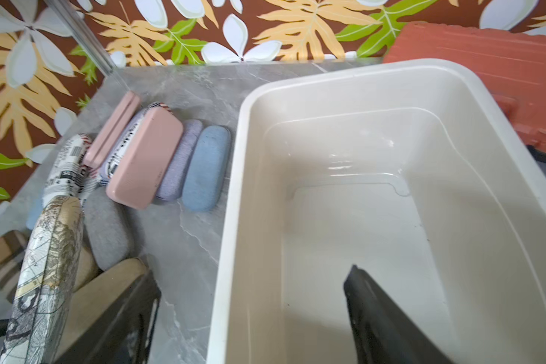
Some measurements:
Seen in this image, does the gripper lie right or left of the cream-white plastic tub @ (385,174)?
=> left
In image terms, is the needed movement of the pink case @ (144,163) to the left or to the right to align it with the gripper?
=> right
